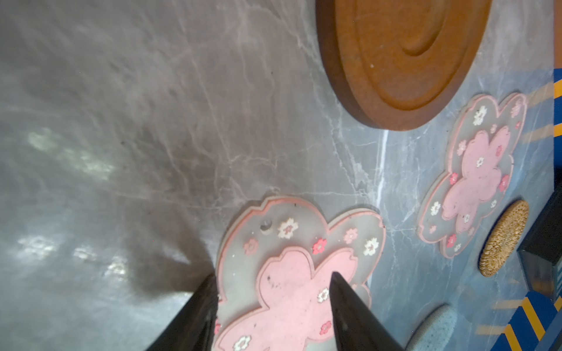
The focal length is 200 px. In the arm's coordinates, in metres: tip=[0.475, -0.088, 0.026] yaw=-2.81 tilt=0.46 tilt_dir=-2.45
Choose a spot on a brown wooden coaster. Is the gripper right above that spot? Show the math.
Brown wooden coaster: at (399, 50)
Spot straight below the gripper: (261, 266)
Gap right in the image ~ 0.068 m
Gap up in the image ~ 0.100 m
Image right, in the arm's axes = (cos(yaw), sin(yaw)) = (cos(-2.81), sin(-2.81)) = (-0.946, -0.326)
Image up, in the arm's axes = (-sin(yaw), cos(yaw)) = (0.326, -0.946)
Move = gap right * image right + gap up * image up = 0.068 * (-0.946, -0.326) + 0.100 * (0.326, -0.946) = (-0.032, -0.117) m
New position = tip + move = (0.475, -0.088) + (-0.032, -0.117) = (0.443, -0.205) m
Length of the move = sqrt((-0.032)**2 + (-0.117)**2) = 0.121 m
Lined up (within 0.02 m)? 0.121 >= 0.02, so no
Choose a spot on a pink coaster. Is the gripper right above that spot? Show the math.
Pink coaster: at (467, 192)
Spot straight below the gripper: (261, 266)
Gap right in the image ~ 0.204 m
Gap up in the image ~ 0.005 m
Image right, in the arm's axes = (cos(yaw), sin(yaw)) = (cos(-2.81), sin(-2.81)) = (-0.946, -0.326)
Image up, in the arm's axes = (-sin(yaw), cos(yaw)) = (0.326, -0.946)
Move = gap right * image right + gap up * image up = 0.204 * (-0.946, -0.326) + 0.005 * (0.326, -0.946) = (-0.191, -0.071) m
New position = tip + move = (0.475, -0.088) + (-0.191, -0.071) = (0.284, -0.159) m
Length of the move = sqrt((-0.191)**2 + (-0.071)**2) = 0.204 m
Lined up (within 0.02 m)? 0.204 >= 0.02, so no
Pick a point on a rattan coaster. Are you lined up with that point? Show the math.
Rattan coaster: at (502, 242)
Spot straight below the gripper: (261, 266)
Gap right in the image ~ 0.334 m
Gap up in the image ~ -0.083 m, ignoring height (the point only appears above the landing spot because of the viewpoint)
Image right, in the arm's axes = (cos(yaw), sin(yaw)) = (cos(-2.81), sin(-2.81)) = (-0.946, -0.326)
Image up, in the arm's axes = (-sin(yaw), cos(yaw)) = (0.326, -0.946)
Move = gap right * image right + gap up * image up = 0.334 * (-0.946, -0.326) + (-0.083) * (0.326, -0.946) = (-0.343, -0.030) m
New position = tip + move = (0.475, -0.088) + (-0.343, -0.030) = (0.132, -0.118) m
Length of the move = sqrt((-0.343)**2 + (-0.030)**2) = 0.344 m
Lined up (within 0.02 m)? 0.344 >= 0.02, so no
